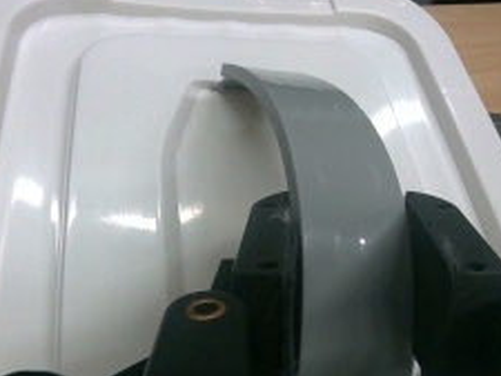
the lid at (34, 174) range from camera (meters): 0.14
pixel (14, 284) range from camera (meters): 0.11
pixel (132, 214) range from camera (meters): 0.13
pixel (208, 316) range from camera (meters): 0.07
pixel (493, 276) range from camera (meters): 0.07
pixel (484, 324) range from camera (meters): 0.07
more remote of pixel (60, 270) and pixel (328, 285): pixel (60, 270)
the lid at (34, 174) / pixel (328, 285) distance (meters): 0.09
